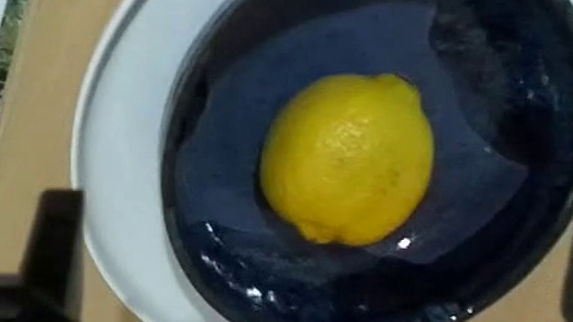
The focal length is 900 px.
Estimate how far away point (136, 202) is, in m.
0.403
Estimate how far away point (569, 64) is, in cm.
36.9
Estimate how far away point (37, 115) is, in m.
0.396
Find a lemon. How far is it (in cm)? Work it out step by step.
Pixel: (349, 138)
Opposite edges: (261, 160), (432, 160)
Span in the image = 432 - 261 = 171 px
Real span ≈ 7.0 cm
Depth = focal length * real span / span in the image = 900 * 7.0 / 171 = 36.8 cm
